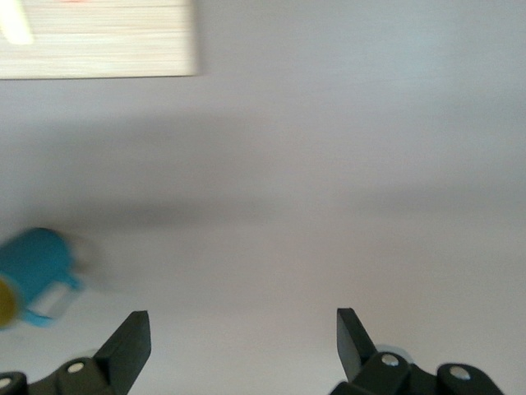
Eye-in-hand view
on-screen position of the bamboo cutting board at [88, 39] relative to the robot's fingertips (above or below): above
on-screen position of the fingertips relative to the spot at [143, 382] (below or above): above
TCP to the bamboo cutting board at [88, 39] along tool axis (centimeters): 18.7
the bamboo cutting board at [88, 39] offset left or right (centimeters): 17.0 left
